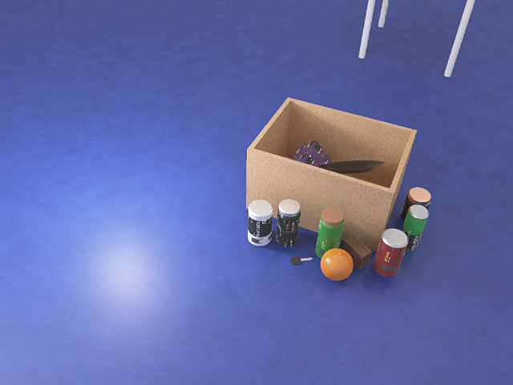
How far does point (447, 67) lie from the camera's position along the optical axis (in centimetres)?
205.8

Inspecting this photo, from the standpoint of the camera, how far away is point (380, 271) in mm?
1263

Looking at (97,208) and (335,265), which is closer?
(335,265)

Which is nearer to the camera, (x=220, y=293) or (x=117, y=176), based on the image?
(x=220, y=293)

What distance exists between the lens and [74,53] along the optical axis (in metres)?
2.162

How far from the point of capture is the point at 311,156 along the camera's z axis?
1432 millimetres

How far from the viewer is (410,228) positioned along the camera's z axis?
1281 millimetres

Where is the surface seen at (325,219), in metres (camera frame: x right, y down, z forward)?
(0.173, 0.068, 1.215)

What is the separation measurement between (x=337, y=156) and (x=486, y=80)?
3.143ft

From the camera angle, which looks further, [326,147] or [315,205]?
[326,147]

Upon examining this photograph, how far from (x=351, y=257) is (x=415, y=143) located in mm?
629

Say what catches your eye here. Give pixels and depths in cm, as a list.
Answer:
- block (357, 252): 126.3 cm

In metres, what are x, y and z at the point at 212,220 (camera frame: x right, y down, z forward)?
(-0.130, 0.083, 1.407)

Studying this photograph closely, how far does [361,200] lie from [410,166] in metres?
0.462

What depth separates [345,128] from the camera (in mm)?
1470

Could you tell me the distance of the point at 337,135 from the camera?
1497mm

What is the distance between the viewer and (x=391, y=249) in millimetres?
1195

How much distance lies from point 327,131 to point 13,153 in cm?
104.5
